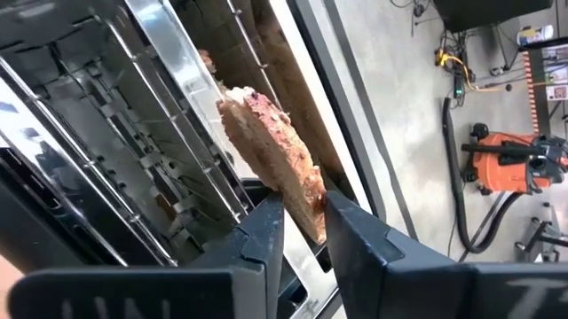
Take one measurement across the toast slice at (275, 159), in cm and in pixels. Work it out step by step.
Physical size ~ 2.1 cm
Edge pixels: (256, 174), (301, 140)
Size in pixels = sqrt((301 - 256)**2 + (174 - 140)**2) = 56 px
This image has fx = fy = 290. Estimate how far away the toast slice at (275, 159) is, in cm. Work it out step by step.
Distance from the camera = focal length * physical size / size in pixels = 290 * 2.1 / 56 = 10.9 cm
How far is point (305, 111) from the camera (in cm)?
13.1
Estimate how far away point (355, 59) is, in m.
1.666
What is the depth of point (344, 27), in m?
1.597
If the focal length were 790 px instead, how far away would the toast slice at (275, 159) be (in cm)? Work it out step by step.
Distance from the camera = focal length * physical size / size in pixels = 790 * 2.1 / 56 = 29.6 cm
